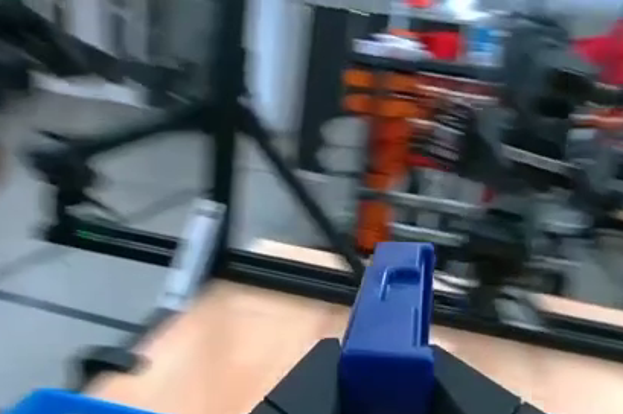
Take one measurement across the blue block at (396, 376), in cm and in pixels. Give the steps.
Actual span ≈ 1.6 cm
Edge pixels: (338, 376), (433, 377)
Span in the image = sqrt((433 - 338)^2 + (377 - 376)^2) = 95 px
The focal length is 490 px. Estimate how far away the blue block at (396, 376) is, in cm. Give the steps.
Distance from the camera = focal length * actual span / span in the image = 490 * 1.6 / 95 = 8.3 cm
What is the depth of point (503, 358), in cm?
57.8
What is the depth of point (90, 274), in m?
2.37
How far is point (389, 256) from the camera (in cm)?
12.6
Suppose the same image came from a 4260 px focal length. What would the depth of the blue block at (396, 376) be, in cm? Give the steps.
Distance from the camera = focal length * actual span / span in the image = 4260 * 1.6 / 95 = 71.7 cm
